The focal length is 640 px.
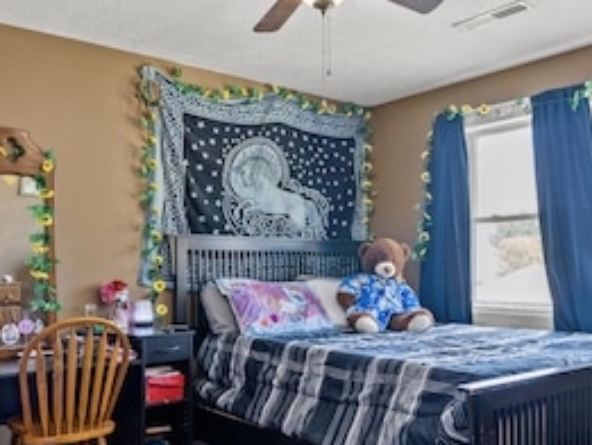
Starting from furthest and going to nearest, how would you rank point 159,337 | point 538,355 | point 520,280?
point 520,280, point 159,337, point 538,355

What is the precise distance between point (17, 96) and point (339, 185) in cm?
235

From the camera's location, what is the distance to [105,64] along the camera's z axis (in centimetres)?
381

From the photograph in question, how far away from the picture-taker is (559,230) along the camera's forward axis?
379cm

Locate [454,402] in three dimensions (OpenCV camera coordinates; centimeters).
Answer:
(58, 66, 230)

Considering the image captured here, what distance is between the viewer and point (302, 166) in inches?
185

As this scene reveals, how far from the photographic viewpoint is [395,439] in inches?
97.7

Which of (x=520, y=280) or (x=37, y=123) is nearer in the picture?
(x=37, y=123)

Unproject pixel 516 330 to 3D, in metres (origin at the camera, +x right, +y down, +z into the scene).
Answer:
(1.33, 0.66, 3.85)

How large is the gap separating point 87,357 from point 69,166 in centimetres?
123

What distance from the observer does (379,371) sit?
2.68 metres

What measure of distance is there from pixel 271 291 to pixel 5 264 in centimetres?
150

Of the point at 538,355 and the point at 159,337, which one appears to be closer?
the point at 538,355

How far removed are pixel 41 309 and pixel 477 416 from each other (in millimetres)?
2367

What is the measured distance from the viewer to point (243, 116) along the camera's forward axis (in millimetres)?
4362

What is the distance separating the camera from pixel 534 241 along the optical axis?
13.6 feet

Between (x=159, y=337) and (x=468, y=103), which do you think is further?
(x=468, y=103)

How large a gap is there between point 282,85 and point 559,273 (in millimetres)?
2261

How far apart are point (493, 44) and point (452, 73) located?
0.57 metres

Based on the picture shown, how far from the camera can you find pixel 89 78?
3.74 metres

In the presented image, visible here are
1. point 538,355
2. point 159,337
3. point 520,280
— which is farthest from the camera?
point 520,280

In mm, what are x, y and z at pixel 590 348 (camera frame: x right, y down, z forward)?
(1409, 609, 3031)

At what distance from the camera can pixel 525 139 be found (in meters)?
4.21
